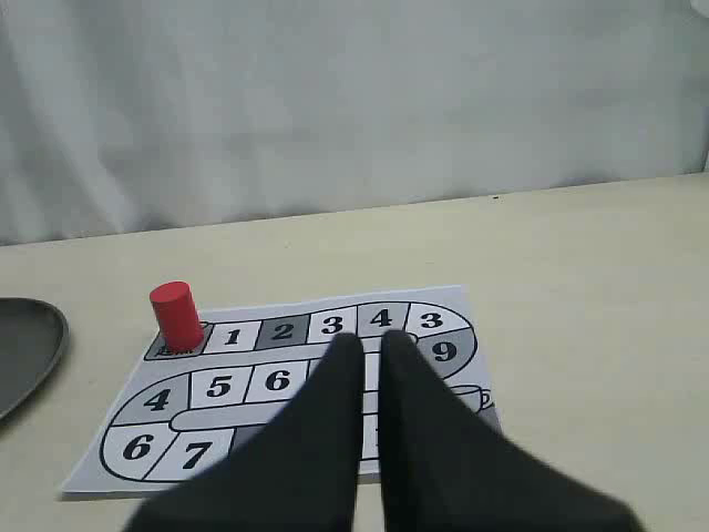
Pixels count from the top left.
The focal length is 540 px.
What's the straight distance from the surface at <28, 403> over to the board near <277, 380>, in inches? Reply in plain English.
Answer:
Straight-line distance, the surface at <28, 403> to the board near <277, 380>: 8.2 inches.
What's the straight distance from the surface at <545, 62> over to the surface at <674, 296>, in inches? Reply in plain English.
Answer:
Straight-line distance, the surface at <545, 62> to the surface at <674, 296>: 12.4 inches.
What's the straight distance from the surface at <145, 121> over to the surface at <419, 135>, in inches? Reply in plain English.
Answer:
Straight-line distance, the surface at <145, 121> to the surface at <419, 135>: 13.4 inches.
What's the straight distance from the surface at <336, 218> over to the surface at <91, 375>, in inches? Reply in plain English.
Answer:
Straight-line distance, the surface at <336, 218> to the surface at <91, 375>: 13.6 inches.
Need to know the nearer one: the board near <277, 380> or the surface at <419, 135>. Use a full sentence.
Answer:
Of the board near <277, 380> and the surface at <419, 135>, the shallower in depth is the board near <277, 380>.
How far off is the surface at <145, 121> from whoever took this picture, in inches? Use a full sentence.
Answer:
In camera coordinates, the surface at <145, 121> has a depth of 26.8 inches.
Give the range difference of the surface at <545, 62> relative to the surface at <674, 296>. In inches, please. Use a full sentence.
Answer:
The surface at <545, 62> is farther from the camera than the surface at <674, 296> by 6.7 inches.
